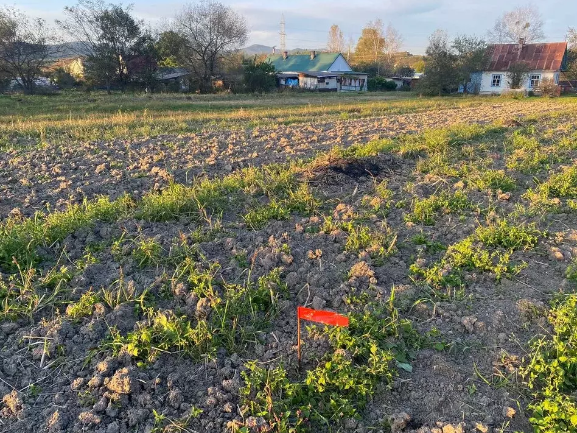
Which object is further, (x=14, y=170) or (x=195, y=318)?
(x=14, y=170)

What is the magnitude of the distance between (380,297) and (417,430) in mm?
1188

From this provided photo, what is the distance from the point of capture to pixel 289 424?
7.27ft

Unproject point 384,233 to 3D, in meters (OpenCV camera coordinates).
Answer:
(1.05, 0.19, 4.41)

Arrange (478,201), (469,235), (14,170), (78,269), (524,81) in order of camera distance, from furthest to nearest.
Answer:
(524,81) → (14,170) → (478,201) → (469,235) → (78,269)

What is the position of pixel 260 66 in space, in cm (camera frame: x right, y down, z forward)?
(-258, -1400, 3693)

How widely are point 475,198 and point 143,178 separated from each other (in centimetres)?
490

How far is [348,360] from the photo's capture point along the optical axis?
8.45 ft

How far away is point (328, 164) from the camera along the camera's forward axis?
642 cm

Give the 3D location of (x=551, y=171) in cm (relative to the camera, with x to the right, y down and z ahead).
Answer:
(441, -76, 676)

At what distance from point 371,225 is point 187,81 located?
3799 cm

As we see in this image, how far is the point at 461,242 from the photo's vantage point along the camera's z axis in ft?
13.6

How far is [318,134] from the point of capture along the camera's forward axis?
10.2 m

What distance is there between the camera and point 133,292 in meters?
3.24

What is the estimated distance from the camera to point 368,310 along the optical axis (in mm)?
3118

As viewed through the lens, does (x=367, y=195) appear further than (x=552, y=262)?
Yes

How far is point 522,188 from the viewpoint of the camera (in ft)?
20.0

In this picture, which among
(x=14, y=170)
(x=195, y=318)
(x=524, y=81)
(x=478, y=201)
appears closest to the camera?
(x=195, y=318)

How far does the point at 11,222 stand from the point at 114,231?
1.22 m

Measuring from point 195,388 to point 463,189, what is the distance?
4841 millimetres

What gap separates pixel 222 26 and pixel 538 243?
3959 cm

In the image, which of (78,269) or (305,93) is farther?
(305,93)

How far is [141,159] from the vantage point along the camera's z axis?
286 inches
